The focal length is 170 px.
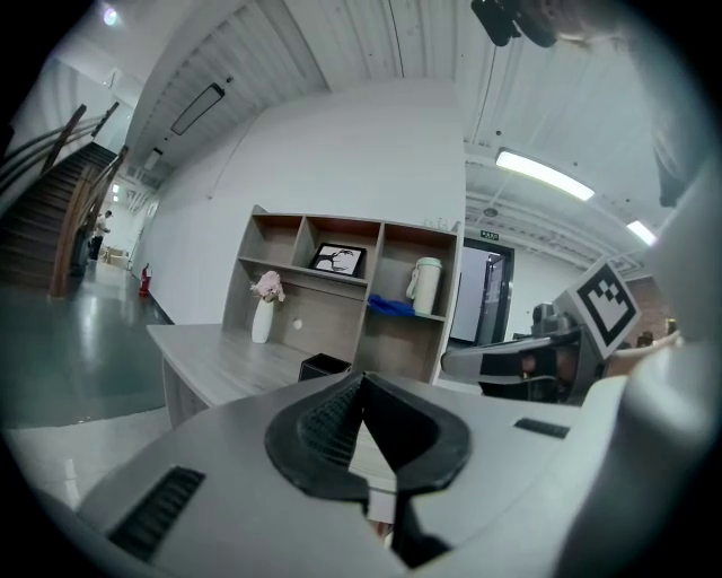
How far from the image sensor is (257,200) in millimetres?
942

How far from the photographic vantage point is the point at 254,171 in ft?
3.329

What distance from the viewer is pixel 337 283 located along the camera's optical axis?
676 millimetres

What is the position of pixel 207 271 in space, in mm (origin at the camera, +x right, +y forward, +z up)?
(-1125, 1011, 130)

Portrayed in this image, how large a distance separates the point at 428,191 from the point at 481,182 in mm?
2014

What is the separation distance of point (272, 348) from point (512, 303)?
377.4 centimetres

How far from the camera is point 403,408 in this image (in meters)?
0.067

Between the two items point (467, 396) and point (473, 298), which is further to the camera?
point (473, 298)

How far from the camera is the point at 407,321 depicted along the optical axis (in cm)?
61.8

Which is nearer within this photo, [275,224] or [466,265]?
[275,224]

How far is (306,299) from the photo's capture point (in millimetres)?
712

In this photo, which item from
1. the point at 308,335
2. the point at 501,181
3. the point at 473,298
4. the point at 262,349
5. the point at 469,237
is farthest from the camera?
the point at 473,298

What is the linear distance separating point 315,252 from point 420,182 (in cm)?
57.5

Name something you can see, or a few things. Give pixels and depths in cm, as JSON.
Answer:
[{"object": "black box", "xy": [326, 365], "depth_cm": 39.7}]

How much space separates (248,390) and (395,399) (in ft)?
1.382

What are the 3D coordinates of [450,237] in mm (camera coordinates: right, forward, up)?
(304, 513, 171)

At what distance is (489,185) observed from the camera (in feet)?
5.824

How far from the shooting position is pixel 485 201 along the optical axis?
78.17 inches
